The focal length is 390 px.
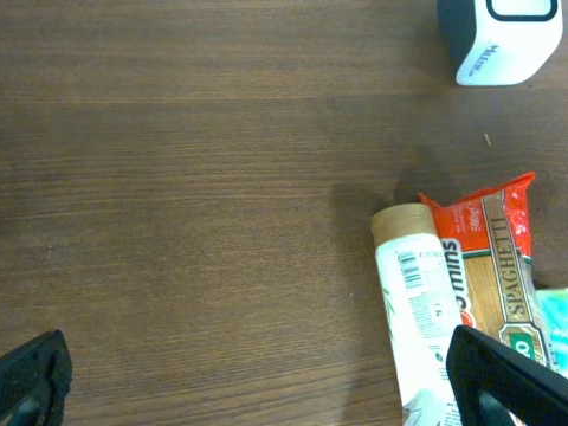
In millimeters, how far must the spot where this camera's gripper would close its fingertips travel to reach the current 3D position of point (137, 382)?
219

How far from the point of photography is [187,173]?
334 mm

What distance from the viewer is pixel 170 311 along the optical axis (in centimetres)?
29.0

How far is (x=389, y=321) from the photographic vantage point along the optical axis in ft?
0.954

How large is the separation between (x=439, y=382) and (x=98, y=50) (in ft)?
1.353

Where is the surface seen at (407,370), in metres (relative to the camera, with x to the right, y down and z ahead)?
(0.086, 0.111, 0.273)

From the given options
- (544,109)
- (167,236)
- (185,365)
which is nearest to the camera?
(185,365)

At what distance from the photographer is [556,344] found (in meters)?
0.296

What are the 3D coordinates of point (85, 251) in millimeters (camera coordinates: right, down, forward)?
(-158, 31, 297)

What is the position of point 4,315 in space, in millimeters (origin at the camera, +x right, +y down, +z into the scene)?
(-208, 76, 271)

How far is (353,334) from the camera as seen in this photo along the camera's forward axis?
0.305 m

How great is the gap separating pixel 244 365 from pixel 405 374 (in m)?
0.115

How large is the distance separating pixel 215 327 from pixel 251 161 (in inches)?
5.79

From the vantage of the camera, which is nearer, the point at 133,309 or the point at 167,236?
the point at 133,309

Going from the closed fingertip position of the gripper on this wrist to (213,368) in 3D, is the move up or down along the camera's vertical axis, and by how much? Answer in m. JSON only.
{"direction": "down", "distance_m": 0.081}

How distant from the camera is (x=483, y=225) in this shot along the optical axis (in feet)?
0.990

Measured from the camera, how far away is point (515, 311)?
0.276m

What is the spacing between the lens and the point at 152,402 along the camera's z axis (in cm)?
26.6

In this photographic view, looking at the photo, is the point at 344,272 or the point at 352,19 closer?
the point at 344,272

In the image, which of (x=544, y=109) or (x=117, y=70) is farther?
(x=544, y=109)

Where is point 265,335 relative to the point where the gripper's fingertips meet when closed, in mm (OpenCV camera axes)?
(-8, 60, 199)

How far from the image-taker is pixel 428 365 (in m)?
0.267

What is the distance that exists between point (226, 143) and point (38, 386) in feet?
0.950

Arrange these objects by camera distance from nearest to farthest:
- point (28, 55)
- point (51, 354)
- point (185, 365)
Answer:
point (51, 354) < point (185, 365) < point (28, 55)

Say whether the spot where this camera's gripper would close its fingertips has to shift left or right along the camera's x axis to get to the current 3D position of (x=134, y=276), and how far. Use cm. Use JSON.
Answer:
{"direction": "left", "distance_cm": 11.1}

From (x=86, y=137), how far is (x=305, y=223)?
20.9cm

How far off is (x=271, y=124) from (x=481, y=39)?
8.29 inches
